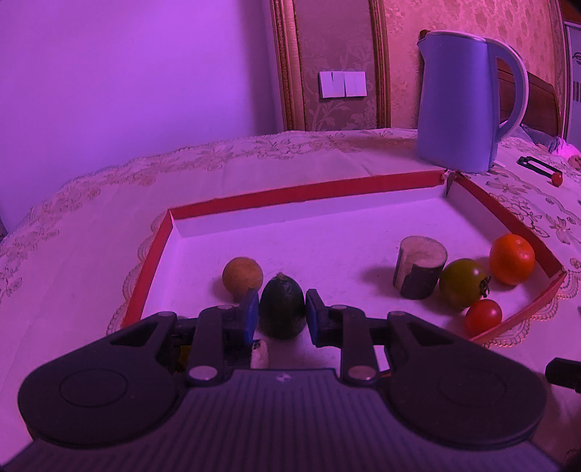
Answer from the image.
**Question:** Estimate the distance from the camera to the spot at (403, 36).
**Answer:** 765 millimeters

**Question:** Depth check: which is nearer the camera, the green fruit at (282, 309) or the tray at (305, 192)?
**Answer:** the green fruit

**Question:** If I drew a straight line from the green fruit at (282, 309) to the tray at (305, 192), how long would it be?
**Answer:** 143 millimeters

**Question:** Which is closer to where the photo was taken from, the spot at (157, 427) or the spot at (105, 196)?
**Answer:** the spot at (157, 427)

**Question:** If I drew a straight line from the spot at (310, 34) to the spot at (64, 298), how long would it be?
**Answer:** 866 millimeters

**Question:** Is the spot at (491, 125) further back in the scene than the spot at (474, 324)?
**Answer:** yes

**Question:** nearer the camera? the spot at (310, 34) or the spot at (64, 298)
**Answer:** the spot at (64, 298)

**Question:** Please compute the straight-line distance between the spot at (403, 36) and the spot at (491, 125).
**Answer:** 746 millimeters

